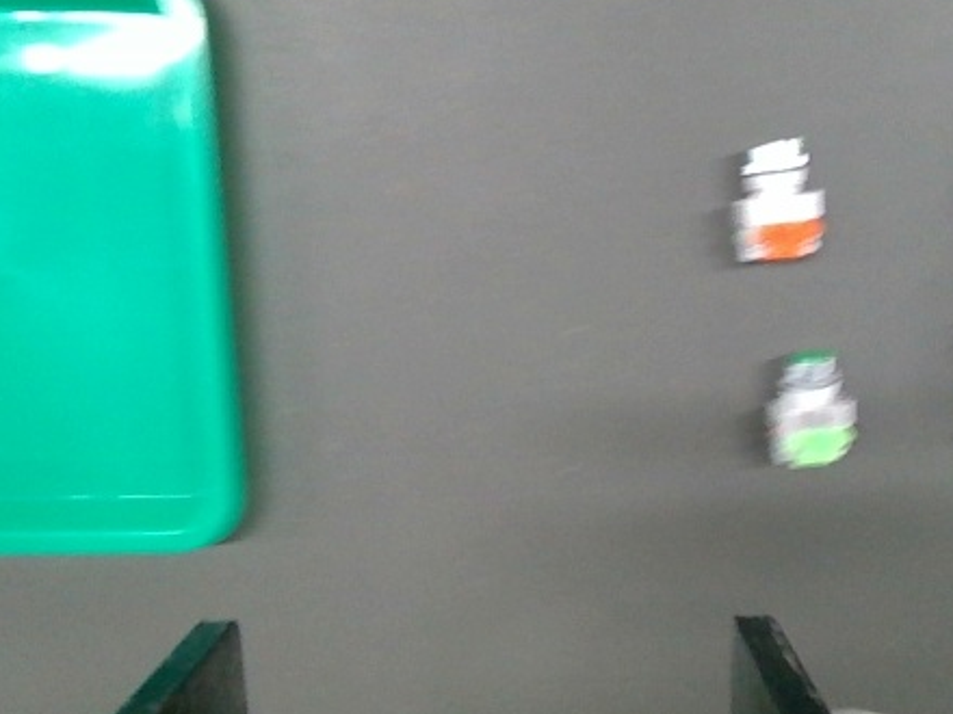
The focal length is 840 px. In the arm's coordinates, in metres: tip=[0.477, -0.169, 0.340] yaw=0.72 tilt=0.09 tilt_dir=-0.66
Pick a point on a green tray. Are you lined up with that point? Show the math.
Green tray: pixel (44, 401)
Going straight down, the gripper lands at: (516, 362)
Offset right in the picture ≈ -0.282 m
Offset up in the picture ≈ -0.016 m
Picture right, in the arm's axes = (cos(yaw), sin(yaw)) = (cos(0.72), sin(0.72)) = (0.752, 0.659)
Picture up, in the arm's axes = (-sin(yaw), cos(yaw)) = (-0.659, 0.752)
Move = offset right × picture right + offset up × picture up = -0.282 × (0.752, 0.659) + (-0.016) × (-0.659, 0.752) = (-0.202, -0.198) m
New position = tip + move = (0.477, -0.169) + (-0.202, -0.198) = (0.275, -0.367) m
Length of the move = √((-0.202)² + (-0.198)²) = 0.283 m
Lined up (within 0.02 m)? 0.283 ≥ 0.02, so no
